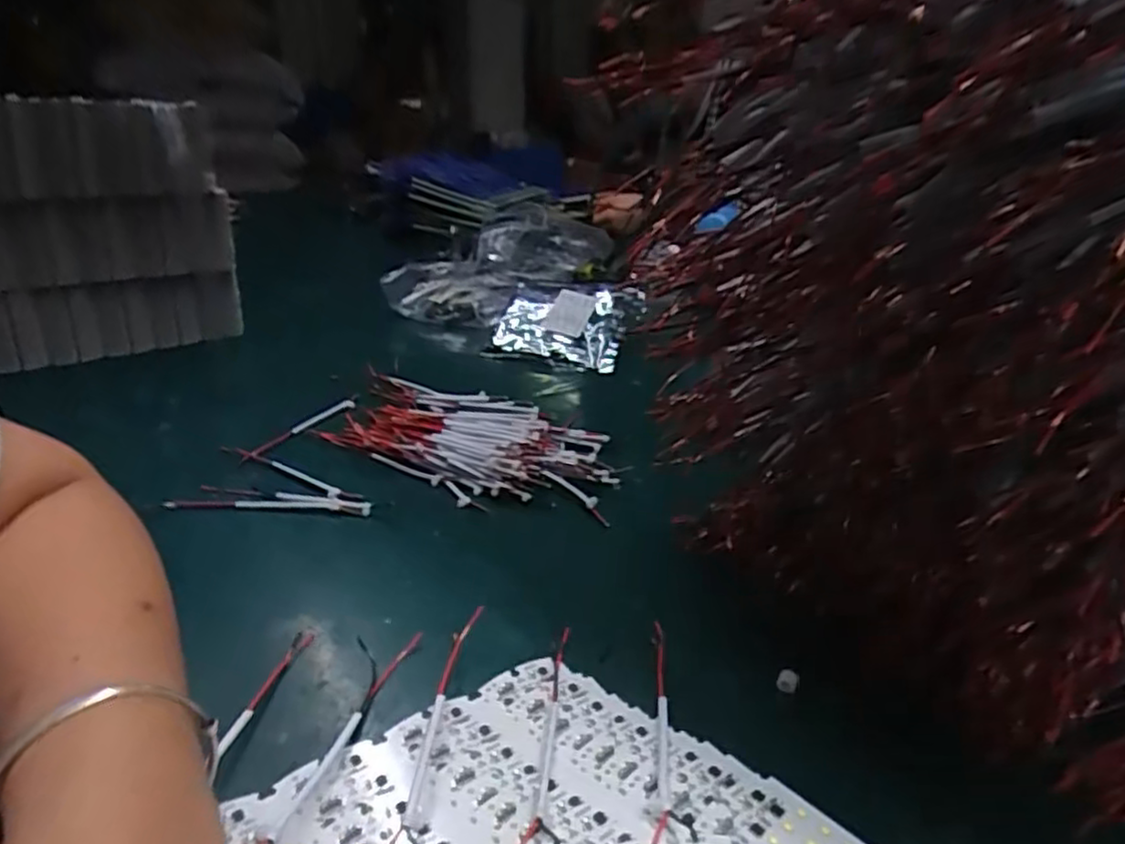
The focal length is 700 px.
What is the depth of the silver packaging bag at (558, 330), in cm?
83.4
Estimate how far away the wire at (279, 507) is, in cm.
50.5
